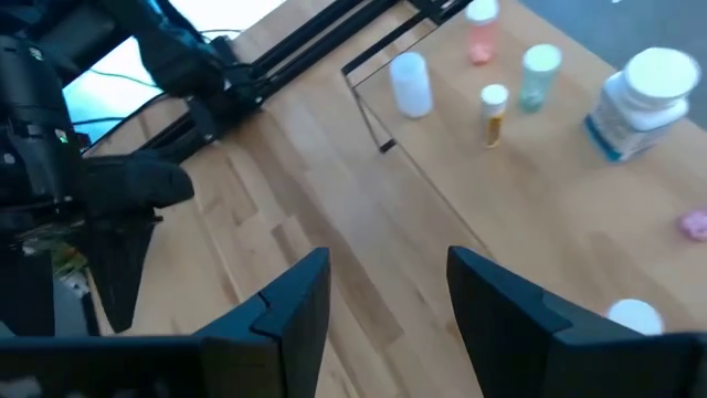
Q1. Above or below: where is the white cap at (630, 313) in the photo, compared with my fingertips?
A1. Below.

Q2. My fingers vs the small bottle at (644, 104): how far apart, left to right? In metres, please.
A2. 0.177 metres to the right.

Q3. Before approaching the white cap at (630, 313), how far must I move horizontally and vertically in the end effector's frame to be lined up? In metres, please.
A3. 0.148 metres to the right / 0.080 metres down.

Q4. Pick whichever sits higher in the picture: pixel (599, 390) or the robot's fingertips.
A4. The robot's fingertips.

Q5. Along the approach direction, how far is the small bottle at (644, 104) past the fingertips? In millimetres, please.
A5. 148 millimetres.

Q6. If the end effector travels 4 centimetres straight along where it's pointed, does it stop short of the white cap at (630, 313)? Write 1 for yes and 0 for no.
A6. 1

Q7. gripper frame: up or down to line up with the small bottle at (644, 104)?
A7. Up.

